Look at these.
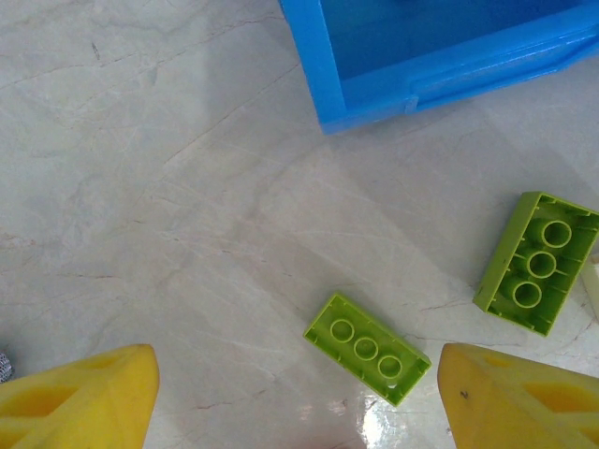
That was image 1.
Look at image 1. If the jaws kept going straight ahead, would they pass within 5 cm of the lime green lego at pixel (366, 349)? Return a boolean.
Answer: false
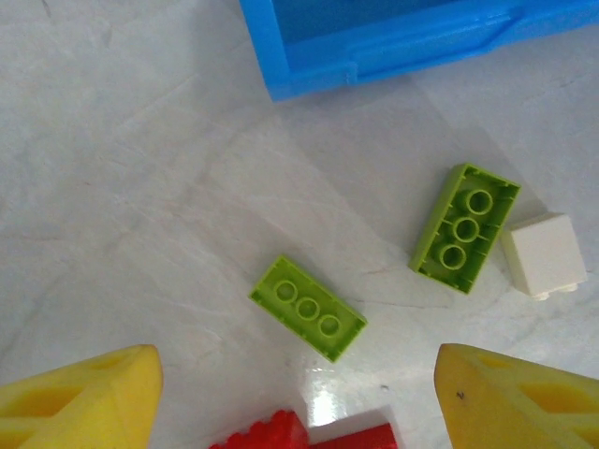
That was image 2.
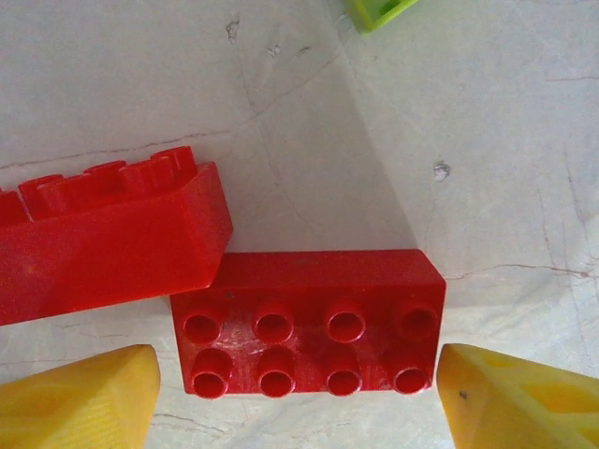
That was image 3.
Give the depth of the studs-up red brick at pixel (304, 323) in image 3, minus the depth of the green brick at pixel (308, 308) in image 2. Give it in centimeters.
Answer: -12.6 cm
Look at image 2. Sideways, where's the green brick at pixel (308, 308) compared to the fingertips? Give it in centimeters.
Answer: right: 0.8 cm
